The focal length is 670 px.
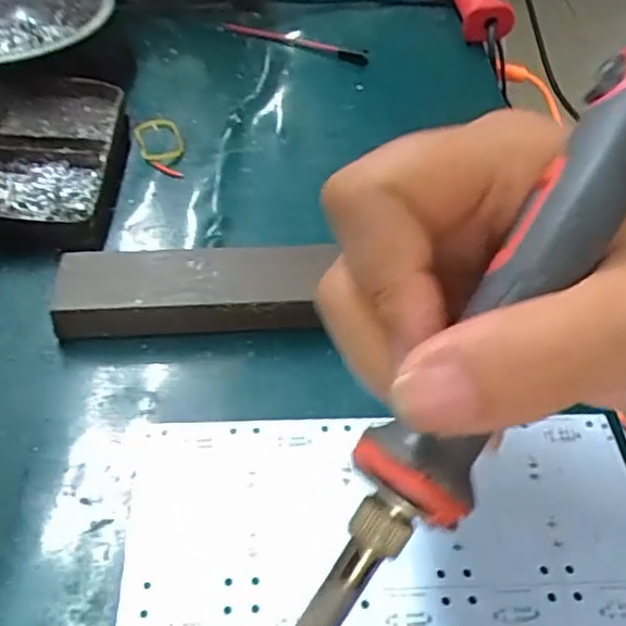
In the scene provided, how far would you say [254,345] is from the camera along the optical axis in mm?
269

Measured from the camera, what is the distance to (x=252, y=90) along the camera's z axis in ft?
1.279

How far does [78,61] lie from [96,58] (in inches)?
0.81

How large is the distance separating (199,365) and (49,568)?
0.089 m

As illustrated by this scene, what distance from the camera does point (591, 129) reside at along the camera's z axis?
0.446ft

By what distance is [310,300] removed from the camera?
26.4 cm

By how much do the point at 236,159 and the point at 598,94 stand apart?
0.238 metres

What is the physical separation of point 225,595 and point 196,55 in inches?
13.18

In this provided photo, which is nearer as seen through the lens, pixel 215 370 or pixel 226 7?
pixel 215 370

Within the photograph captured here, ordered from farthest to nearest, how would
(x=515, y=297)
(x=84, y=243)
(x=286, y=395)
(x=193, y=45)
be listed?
(x=193, y=45) → (x=84, y=243) → (x=286, y=395) → (x=515, y=297)

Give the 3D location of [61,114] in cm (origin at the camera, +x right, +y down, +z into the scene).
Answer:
(-13.4, -10.6, 35.5)

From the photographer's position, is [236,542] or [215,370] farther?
[215,370]

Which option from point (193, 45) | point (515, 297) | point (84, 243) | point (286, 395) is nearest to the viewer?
point (515, 297)

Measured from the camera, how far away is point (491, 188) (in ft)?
0.469

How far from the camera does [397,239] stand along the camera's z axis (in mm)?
138

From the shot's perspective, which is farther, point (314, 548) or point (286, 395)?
point (286, 395)

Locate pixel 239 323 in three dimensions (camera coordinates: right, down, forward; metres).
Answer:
(-0.029, 0.004, 0.268)

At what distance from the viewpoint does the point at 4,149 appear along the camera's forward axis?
0.322 meters

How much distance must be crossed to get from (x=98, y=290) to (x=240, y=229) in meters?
0.080

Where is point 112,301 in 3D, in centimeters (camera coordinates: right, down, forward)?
(-7.7, -0.4, 25.6)

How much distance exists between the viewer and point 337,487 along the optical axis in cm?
22.0

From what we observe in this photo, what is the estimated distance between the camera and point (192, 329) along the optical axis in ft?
0.883

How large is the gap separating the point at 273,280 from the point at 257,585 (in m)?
0.117
